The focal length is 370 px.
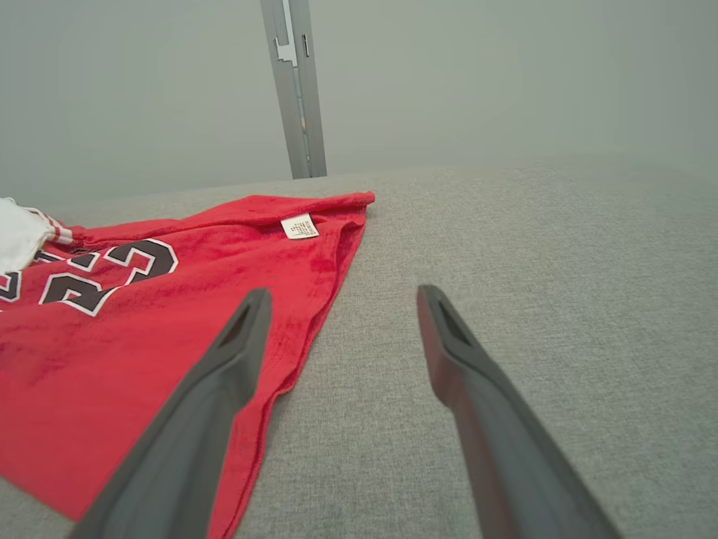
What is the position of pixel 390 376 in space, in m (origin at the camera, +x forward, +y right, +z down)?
(0.210, 0.018, 0.061)

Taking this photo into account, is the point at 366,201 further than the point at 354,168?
No

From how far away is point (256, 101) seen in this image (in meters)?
0.684

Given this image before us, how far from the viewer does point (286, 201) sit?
334 millimetres

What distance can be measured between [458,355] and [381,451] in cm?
11.9

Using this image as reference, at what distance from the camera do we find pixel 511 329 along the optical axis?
0.234 metres

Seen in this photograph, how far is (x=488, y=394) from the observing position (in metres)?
0.075

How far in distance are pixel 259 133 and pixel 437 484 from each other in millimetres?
703

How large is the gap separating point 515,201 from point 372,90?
1.455 feet

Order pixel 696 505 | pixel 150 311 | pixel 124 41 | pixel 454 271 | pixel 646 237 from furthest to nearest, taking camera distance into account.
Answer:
pixel 124 41 > pixel 646 237 > pixel 454 271 > pixel 150 311 > pixel 696 505

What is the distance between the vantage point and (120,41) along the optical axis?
1.978ft

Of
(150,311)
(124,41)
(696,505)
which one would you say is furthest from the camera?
(124,41)

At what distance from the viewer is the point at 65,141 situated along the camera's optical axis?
0.688 meters

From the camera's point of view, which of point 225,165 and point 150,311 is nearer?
point 150,311

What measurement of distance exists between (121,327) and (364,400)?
167 millimetres

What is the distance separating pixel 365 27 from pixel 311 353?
62.9 cm

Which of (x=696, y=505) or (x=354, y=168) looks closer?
(x=696, y=505)

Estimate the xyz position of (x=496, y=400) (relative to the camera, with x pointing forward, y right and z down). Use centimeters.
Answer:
(7.4, 2.7, 2.6)

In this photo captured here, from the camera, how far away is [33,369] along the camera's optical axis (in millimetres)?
208

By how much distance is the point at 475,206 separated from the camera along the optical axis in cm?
36.0

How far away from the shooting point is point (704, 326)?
23.4 centimetres

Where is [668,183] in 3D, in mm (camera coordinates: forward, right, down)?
(402, 325, -90)

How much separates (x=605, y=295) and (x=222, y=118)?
2.260ft
